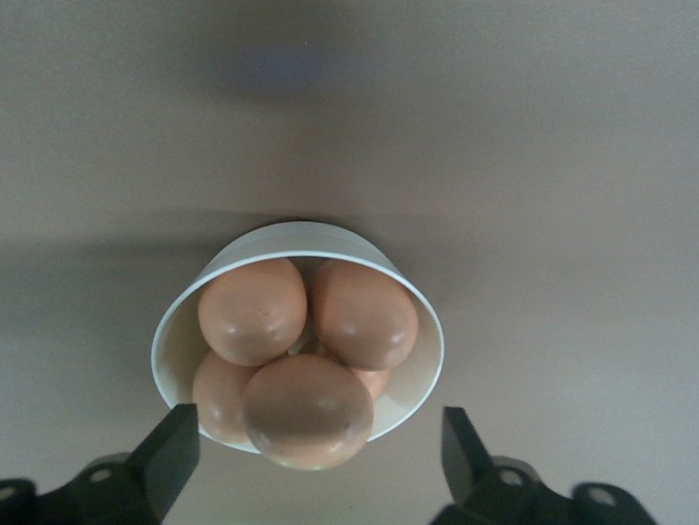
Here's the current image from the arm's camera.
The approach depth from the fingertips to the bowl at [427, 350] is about 26 mm.
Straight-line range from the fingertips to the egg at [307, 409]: 18 mm.
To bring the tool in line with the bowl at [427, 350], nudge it right.
